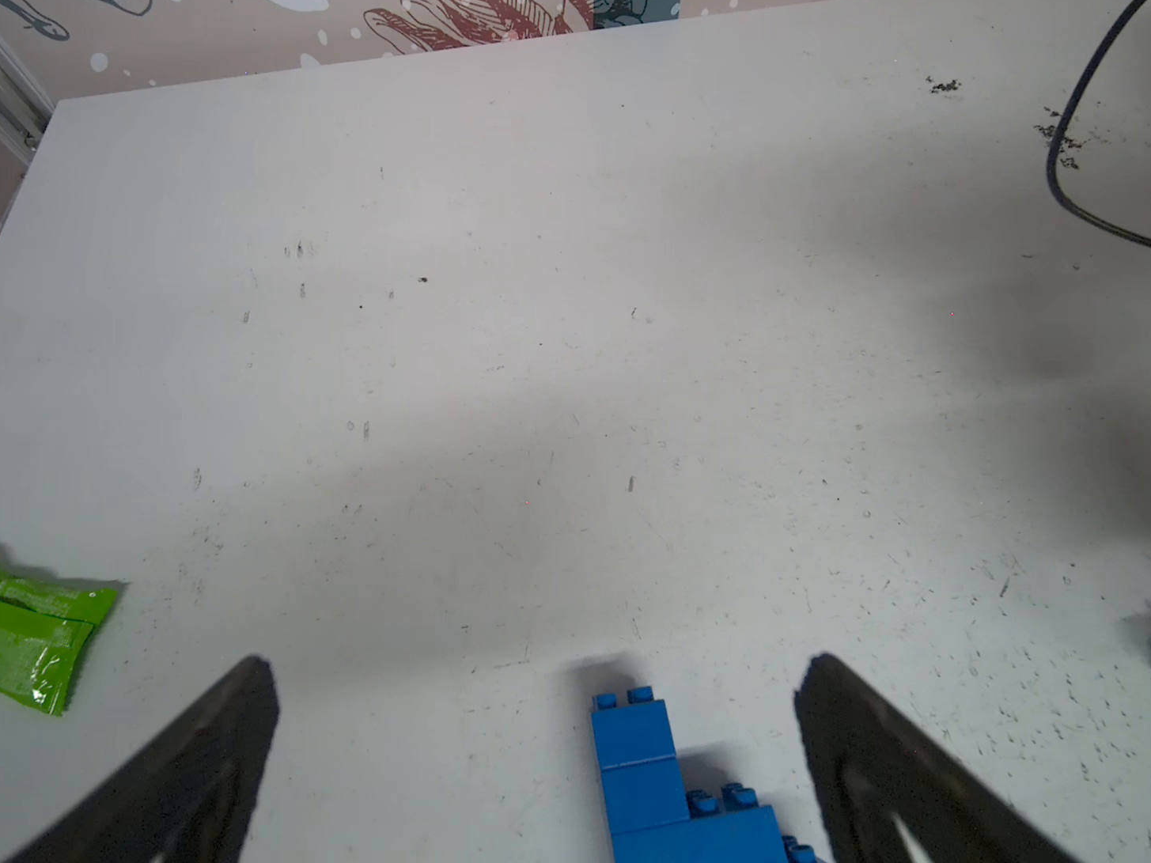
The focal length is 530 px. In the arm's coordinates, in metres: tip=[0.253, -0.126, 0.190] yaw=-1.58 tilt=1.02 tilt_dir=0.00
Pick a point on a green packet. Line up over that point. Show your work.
Green packet: at (6, 630)
Where the gripper would land: (538, 708)
Gap right in the picture ≈ -0.258 m
Gap up in the picture ≈ 0.030 m
Picture right, in the arm's axes = (cos(yaw), sin(yaw)) = (cos(-1.58), sin(-1.58)) = (-0.009, -1.000)
Picture up, in the arm's axes = (-sin(yaw), cos(yaw)) = (1.000, -0.009)
Move = gap right × picture right + gap up × picture up = -0.258 × (-0.009, -1.000) + 0.030 × (1.000, -0.009) = (0.032, 0.258) m
Target = tip + move = (0.253, -0.126) + (0.032, 0.258) = (0.285, 0.132) m
Distance to move = √(0.032² + 0.258²) = 0.260 m
Lined up before the move (within 0.02 m)? 0.260 ≥ 0.02, so no
